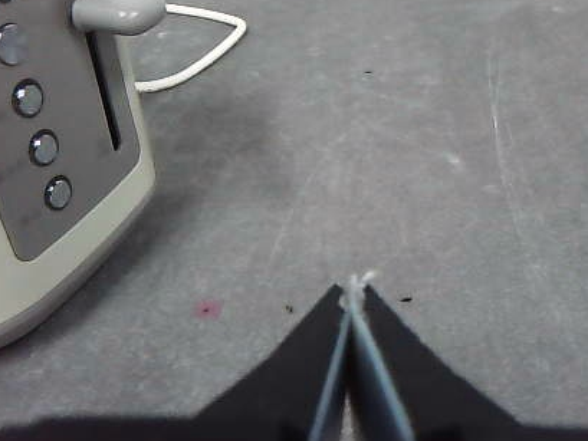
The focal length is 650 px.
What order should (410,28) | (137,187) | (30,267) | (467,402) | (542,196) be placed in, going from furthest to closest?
(410,28)
(542,196)
(137,187)
(30,267)
(467,402)

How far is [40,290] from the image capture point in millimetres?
269

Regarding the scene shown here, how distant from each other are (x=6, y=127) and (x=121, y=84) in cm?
6.2

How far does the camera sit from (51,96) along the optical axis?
250 millimetres

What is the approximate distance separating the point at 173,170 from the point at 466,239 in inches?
6.90

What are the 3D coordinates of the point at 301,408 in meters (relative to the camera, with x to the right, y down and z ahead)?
(0.001, 0.024, 0.084)

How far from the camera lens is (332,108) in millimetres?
436

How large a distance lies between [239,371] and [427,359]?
17.7 centimetres

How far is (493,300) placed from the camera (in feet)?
0.926

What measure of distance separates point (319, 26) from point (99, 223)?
13.15 inches

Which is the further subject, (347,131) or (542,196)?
(347,131)

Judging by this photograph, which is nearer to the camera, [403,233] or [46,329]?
[46,329]

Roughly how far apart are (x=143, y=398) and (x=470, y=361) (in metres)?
0.127

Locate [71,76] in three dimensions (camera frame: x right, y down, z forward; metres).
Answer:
(-0.085, -0.056, 0.257)

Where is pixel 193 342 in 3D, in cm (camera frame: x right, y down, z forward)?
(-4.1, 5.0, 28.0)

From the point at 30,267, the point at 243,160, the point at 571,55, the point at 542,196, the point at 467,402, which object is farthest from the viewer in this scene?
the point at 571,55

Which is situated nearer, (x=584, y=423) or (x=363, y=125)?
(x=584, y=423)

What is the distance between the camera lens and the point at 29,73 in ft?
0.781

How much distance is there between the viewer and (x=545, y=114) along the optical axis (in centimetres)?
41.0

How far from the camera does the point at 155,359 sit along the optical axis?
0.274 m

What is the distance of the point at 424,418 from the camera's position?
81 millimetres

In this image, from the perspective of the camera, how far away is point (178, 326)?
0.287m

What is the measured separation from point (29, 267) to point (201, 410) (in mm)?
85
